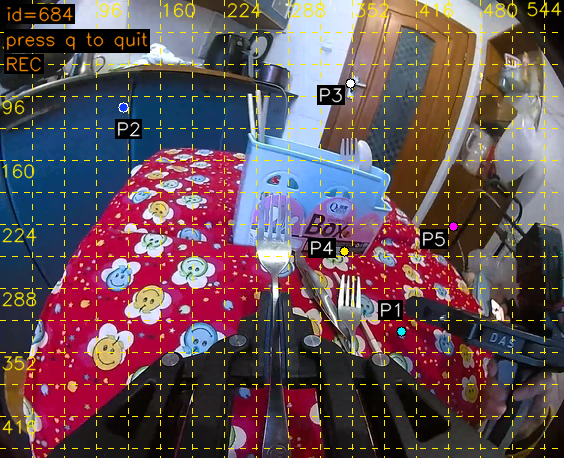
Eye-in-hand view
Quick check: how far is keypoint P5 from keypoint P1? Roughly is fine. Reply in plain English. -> My estimate is 122 cm.
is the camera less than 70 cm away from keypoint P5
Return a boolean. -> false
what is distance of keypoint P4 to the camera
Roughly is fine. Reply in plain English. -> I'd say 27 cm.
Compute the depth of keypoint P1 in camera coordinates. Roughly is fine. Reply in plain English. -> 19 cm from the camera.
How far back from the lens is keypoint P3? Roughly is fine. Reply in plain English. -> It's roughly 110 cm from the lens.
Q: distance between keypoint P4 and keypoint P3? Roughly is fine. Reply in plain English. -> approx 140 cm
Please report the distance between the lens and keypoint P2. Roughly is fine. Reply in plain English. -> 38 cm from the camera.
